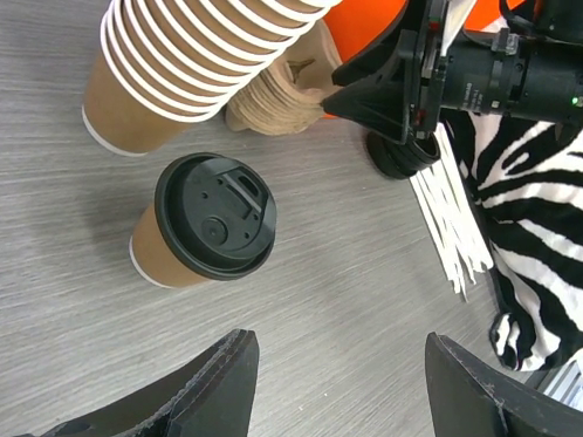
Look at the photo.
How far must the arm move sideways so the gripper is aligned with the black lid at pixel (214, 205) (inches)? left: 3.3 inches
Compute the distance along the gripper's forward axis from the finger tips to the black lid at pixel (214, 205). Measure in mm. 151 millimeters
